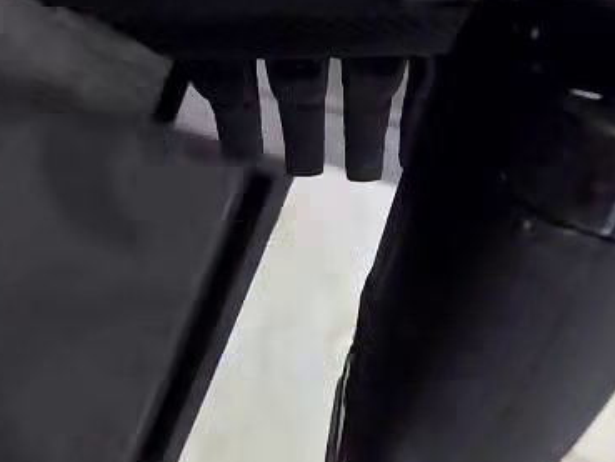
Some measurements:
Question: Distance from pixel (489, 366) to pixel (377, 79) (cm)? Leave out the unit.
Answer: 7.4

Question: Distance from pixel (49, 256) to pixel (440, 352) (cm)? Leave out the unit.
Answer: 50.0

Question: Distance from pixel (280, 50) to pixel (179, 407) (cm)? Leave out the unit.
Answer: 37.8

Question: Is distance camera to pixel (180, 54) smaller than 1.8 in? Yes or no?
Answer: no

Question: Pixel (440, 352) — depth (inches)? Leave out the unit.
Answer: 2.6

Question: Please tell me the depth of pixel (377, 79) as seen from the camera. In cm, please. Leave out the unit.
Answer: 11.5

